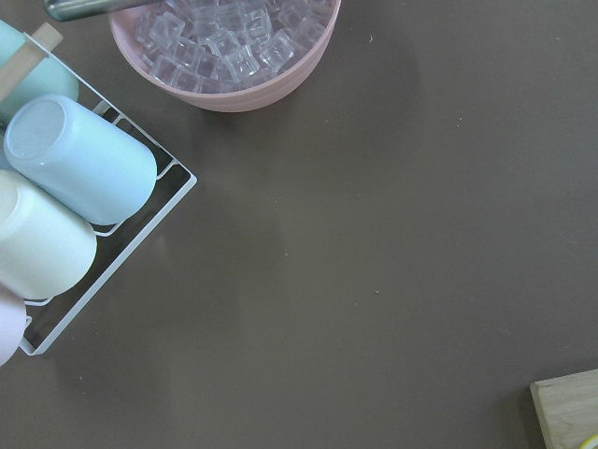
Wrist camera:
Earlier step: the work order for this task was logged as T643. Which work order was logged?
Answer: The work order logged was T643.
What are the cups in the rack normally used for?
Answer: They are normally used for holding drinks.
Compute the depth of the pink ice bowl located at (234,48) in camera coordinates. Tell me briefly.
Answer: 382 millimeters.
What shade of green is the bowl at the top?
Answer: Pink
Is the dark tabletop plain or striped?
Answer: Plain
Which object lies further away from the lens, the spot at (26,66) or the spot at (90,217)? Tell me briefly.
Answer: The spot at (90,217), it's more distant.
camera-to-spot at (121,109) minus camera-to-spot at (146,21)? Tell me briefly.
Answer: About 70 millimeters.
How far back from the lens is the spot at (291,83)? Tell me briefly.
Answer: 371 millimeters.
